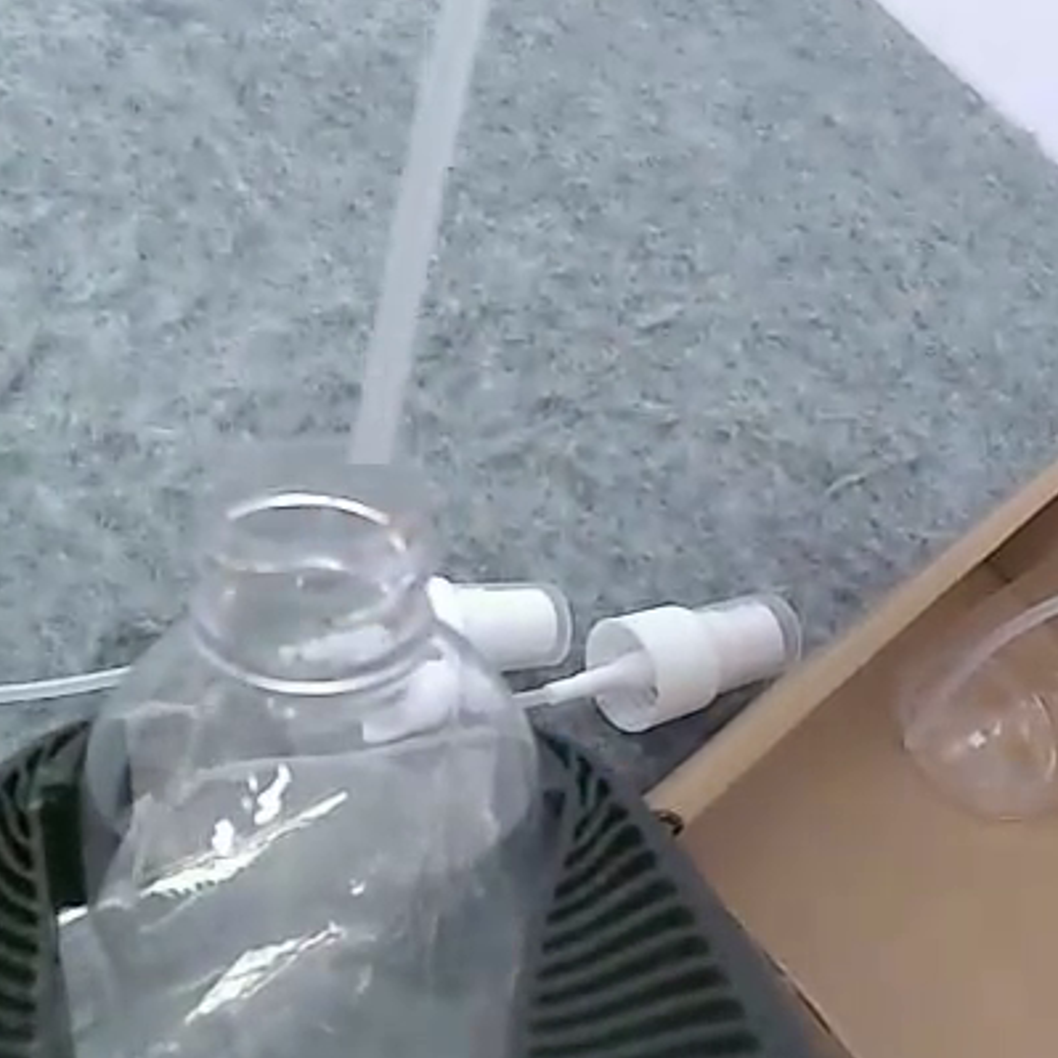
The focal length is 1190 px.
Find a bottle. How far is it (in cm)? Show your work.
Position in the image: (316, 794)
Endpoints: (94, 815), (539, 815)
Size in the image = 539 − 94 = 445 px
Real size ≈ 4.4 cm
Distance from the camera = focal length × real size / size in the image = 1190 × 4.4 / 445 = 11.8 cm
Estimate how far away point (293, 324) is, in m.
0.29
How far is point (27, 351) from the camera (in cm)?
26.9
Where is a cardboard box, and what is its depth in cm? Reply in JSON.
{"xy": [987, 971], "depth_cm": 26.6}
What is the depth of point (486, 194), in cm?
34.6
